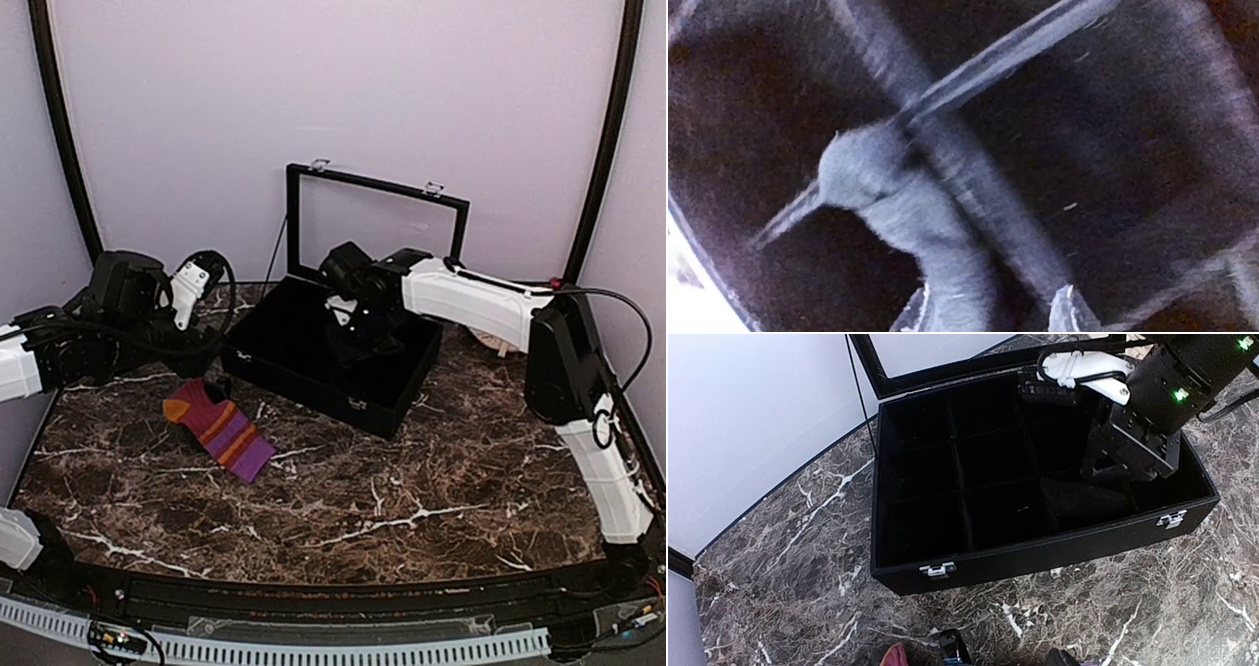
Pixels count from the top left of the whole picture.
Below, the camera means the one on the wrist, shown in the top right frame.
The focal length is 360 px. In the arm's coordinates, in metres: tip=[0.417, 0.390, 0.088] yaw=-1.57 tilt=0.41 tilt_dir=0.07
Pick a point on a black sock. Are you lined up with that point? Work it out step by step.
Black sock: pixel (894, 193)
Going straight down, the gripper lands at: (1002, 256)
Gap right in the image ~ -0.030 m
Gap up in the image ~ 0.022 m
Image right, in the arm's axes = (cos(yaw), sin(yaw)) = (cos(-1.57), sin(-1.57)) = (0.001, -1.000)
Image up, in the arm's axes = (-sin(yaw), cos(yaw)) = (1.000, 0.001)
Move = gap right * image right + gap up * image up = -0.030 * (0.001, -1.000) + 0.022 * (1.000, 0.001) = (0.022, 0.030) m
New position = tip + move = (0.417, 0.390) + (0.022, 0.030) = (0.439, 0.420) m
Length of the move = sqrt(0.022**2 + 0.030**2) = 0.037 m
Lined up (within 0.02 m)? 0.037 >= 0.02, so no
